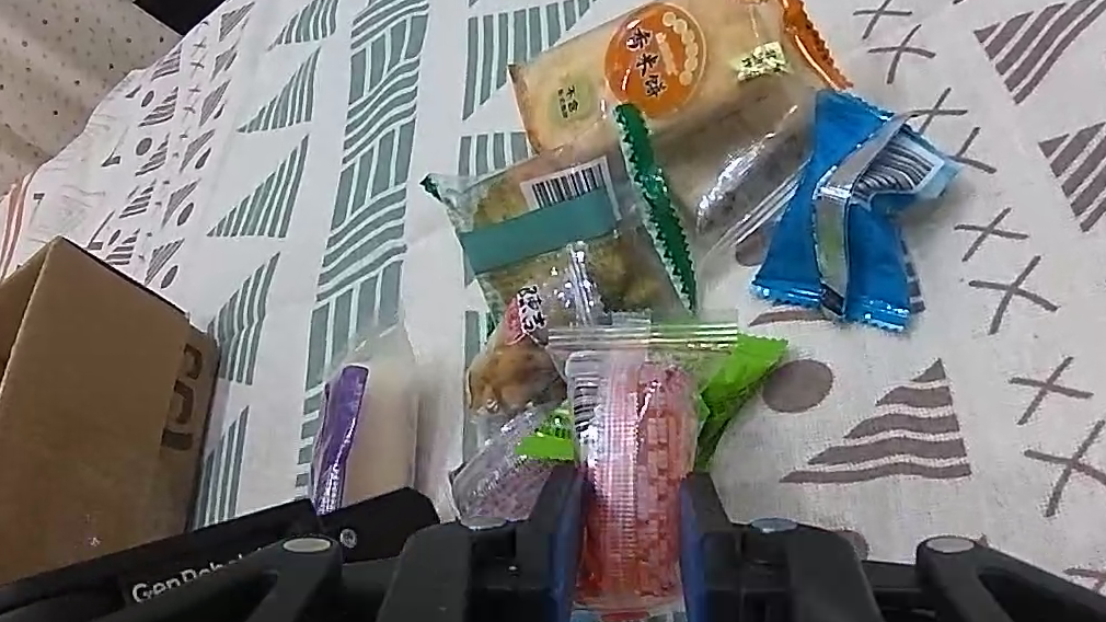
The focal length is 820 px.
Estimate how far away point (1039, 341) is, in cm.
17.5
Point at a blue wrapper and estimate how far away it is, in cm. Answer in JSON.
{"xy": [838, 254], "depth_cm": 19.6}
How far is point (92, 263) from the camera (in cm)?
28.3
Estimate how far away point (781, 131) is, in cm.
21.8
